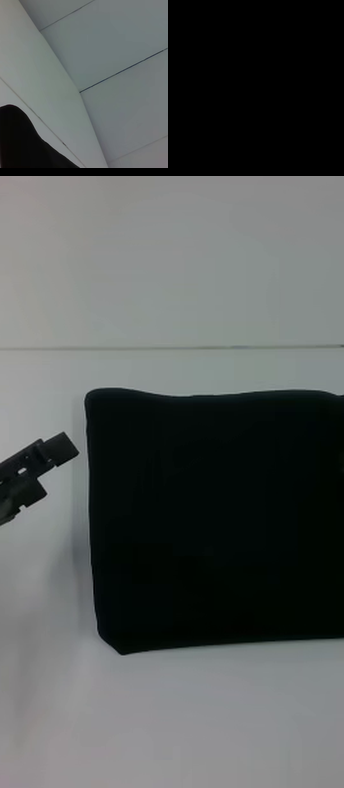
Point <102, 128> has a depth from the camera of 106.8 cm.
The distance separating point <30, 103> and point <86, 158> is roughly 29.6 cm.
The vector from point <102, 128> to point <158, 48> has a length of 44.3 cm.
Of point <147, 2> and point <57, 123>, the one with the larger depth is point <147, 2>.
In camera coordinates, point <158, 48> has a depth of 116.8 cm.
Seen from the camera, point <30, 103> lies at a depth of 45.3 cm.
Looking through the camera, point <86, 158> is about 67.7 cm away.
